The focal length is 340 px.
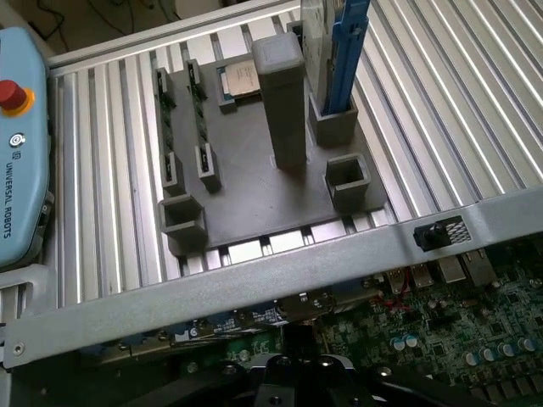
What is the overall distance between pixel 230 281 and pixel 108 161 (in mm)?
301

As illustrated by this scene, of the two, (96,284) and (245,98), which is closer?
(96,284)

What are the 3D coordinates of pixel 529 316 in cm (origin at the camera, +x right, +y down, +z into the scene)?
(19.2, 8.1, 24.5)

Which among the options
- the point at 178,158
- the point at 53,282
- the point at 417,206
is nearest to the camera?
the point at 53,282

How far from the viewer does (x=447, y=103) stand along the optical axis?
1.140ft

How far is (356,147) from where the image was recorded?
0.335 m

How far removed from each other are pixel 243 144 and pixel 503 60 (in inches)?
11.78

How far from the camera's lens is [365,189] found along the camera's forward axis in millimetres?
283

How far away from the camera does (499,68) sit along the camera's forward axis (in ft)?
1.174

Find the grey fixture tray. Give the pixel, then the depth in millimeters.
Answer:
(247,195), 325 millimeters

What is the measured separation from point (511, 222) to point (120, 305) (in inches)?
5.91

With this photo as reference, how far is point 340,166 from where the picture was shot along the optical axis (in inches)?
11.46

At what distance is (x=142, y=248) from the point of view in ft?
1.065

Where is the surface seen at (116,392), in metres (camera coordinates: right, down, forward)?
(-0.087, 0.105, 0.187)

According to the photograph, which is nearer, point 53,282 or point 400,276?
point 53,282

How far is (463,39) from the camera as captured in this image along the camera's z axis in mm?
378

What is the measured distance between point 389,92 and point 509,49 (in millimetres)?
144

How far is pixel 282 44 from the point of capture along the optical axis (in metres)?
0.203
